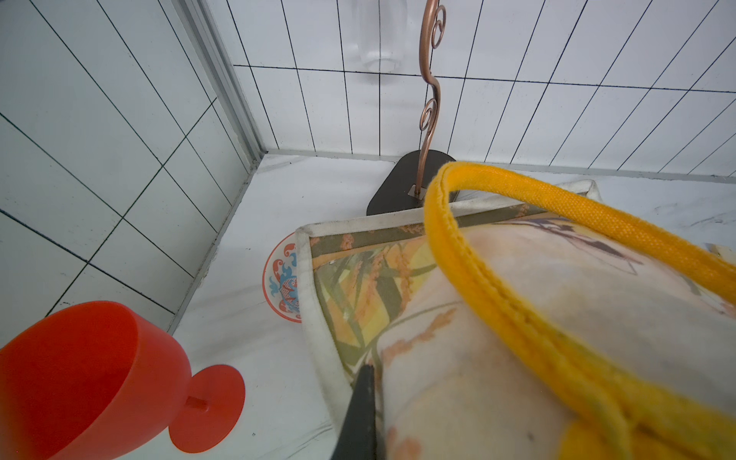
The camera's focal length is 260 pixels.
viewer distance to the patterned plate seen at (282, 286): 31 cm.
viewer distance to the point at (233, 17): 36 cm.
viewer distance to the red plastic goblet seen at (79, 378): 18 cm.
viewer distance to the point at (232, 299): 33 cm.
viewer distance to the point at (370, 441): 6 cm.
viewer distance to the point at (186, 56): 36 cm.
